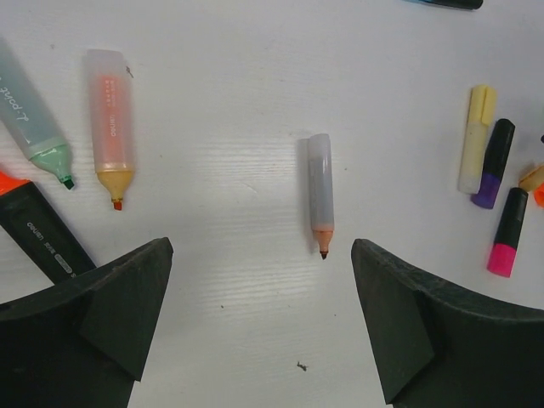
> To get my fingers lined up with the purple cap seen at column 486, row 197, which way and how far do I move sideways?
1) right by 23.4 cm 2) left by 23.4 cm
1) right by 23.4 cm
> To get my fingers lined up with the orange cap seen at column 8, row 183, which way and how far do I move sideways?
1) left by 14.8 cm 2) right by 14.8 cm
1) left by 14.8 cm
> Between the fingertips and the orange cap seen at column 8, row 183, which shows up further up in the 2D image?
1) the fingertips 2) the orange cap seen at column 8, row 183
2) the orange cap seen at column 8, row 183
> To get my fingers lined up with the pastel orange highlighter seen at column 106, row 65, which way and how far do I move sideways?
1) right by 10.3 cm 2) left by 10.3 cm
2) left by 10.3 cm
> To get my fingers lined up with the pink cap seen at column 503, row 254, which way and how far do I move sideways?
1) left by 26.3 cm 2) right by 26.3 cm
2) right by 26.3 cm
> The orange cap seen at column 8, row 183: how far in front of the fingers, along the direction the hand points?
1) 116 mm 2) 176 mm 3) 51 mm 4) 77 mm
3) 51 mm
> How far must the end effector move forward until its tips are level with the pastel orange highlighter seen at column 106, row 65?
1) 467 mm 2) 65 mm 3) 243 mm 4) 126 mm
4) 126 mm
